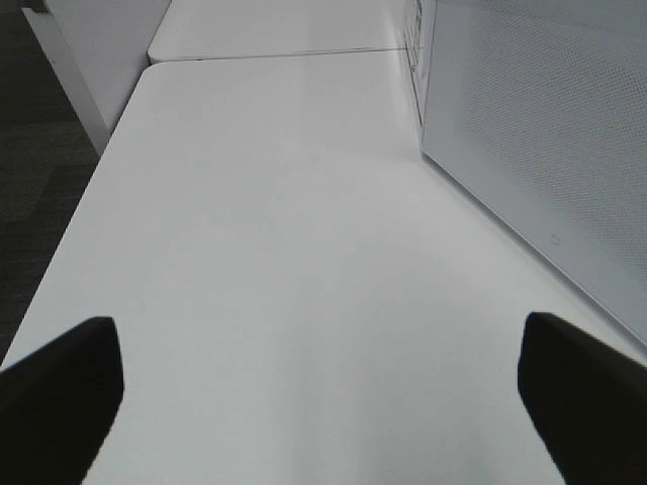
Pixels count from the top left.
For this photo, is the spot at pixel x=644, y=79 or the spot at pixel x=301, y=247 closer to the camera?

The spot at pixel x=644, y=79.

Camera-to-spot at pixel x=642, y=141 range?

Around 11.7 inches.

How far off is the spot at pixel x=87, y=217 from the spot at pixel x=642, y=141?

Around 18.7 inches.

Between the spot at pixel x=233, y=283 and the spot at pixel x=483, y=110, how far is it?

Around 10.1 inches.

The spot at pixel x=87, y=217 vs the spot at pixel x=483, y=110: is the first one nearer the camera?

No.

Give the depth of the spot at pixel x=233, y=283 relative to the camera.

Around 17.1 inches.

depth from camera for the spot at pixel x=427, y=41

Around 17.6 inches.

